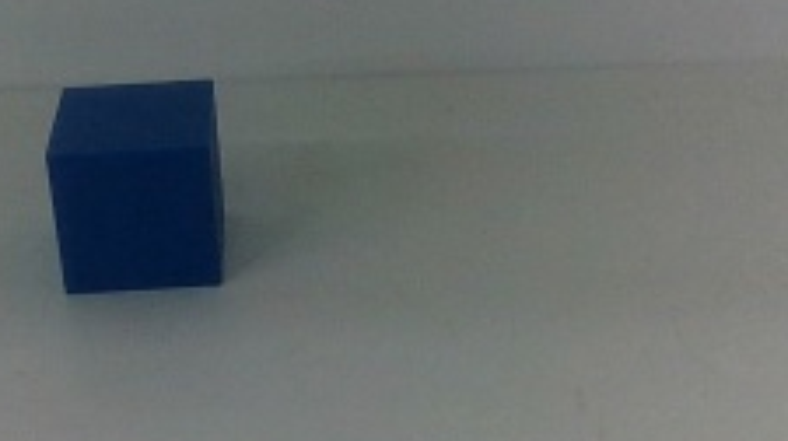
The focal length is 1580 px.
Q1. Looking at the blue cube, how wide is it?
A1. about 5.3 centimeters

